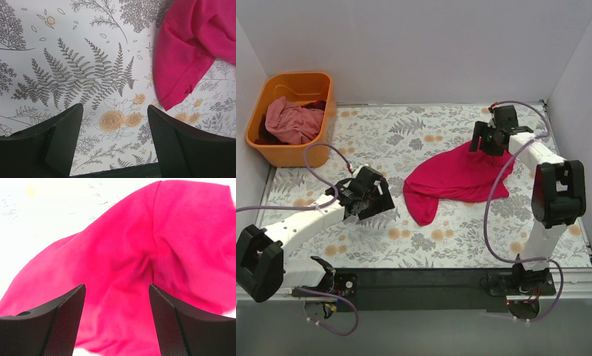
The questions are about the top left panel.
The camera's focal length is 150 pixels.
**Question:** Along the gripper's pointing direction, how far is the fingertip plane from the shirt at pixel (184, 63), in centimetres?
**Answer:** 8.4cm

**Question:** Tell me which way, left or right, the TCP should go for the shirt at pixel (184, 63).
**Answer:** Right

